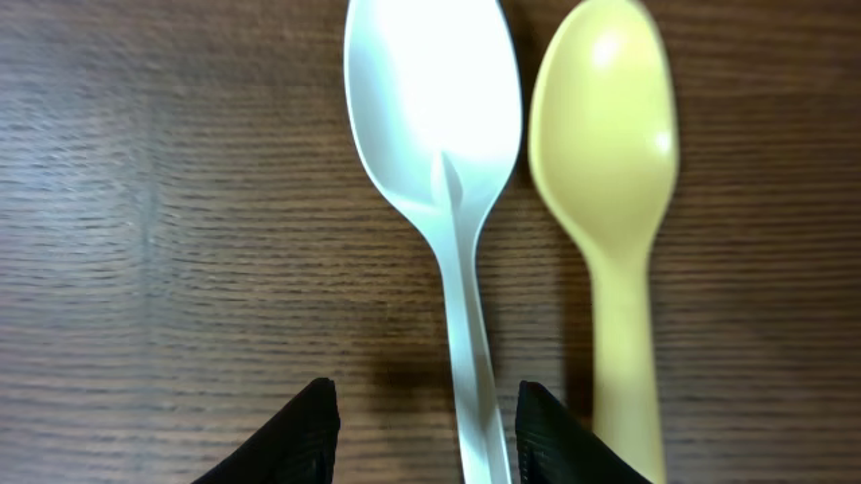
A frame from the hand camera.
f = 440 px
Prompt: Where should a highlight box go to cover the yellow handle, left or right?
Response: Right

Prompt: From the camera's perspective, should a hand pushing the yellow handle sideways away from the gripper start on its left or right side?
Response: Left

